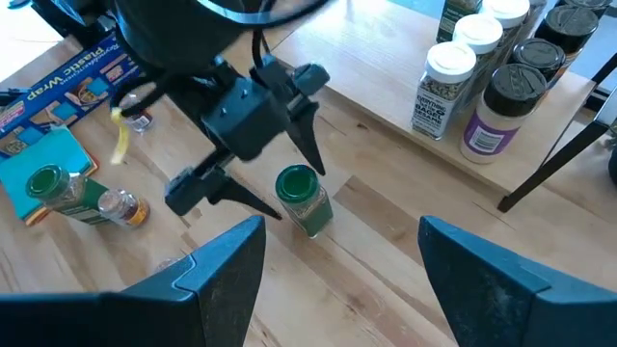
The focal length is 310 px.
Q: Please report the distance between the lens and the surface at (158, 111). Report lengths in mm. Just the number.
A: 541
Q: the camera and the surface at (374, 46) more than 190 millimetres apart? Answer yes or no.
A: yes
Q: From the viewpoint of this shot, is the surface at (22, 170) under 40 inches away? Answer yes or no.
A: yes
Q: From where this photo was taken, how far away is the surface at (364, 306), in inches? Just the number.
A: 14.0
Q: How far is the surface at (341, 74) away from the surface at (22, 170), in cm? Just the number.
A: 53.8
